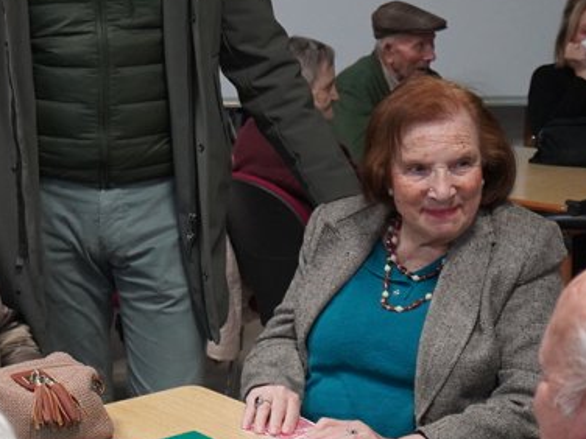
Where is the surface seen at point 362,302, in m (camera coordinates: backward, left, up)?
(-2.42, -0.12, -0.15)

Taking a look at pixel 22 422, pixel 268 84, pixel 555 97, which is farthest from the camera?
pixel 555 97

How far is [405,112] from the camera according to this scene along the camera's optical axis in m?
2.41

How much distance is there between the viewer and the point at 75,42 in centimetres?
253

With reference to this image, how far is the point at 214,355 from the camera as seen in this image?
11.9 feet

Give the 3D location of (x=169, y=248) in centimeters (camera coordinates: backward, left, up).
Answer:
(-263, 25, -6)

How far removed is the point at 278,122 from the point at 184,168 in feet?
0.79

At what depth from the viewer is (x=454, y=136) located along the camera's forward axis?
2.36 m

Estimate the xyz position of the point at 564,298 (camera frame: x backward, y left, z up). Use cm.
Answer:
(-130, -25, -7)

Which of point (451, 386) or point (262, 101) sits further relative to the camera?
point (262, 101)

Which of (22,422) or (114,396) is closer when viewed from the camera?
(22,422)

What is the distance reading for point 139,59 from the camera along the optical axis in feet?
8.38

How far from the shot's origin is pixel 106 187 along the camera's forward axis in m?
2.59

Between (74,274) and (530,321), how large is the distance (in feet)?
2.96

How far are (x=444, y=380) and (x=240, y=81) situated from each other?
0.81 m

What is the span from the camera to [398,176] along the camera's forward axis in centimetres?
239

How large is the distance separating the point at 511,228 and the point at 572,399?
3.77ft

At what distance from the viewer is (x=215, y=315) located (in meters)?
2.68

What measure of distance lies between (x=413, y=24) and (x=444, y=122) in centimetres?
233

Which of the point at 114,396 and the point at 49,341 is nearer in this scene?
the point at 49,341

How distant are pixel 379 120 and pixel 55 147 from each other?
641 millimetres

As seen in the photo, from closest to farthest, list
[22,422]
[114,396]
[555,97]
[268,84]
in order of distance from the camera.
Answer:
[22,422] → [268,84] → [114,396] → [555,97]

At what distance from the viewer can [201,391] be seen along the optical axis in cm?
235
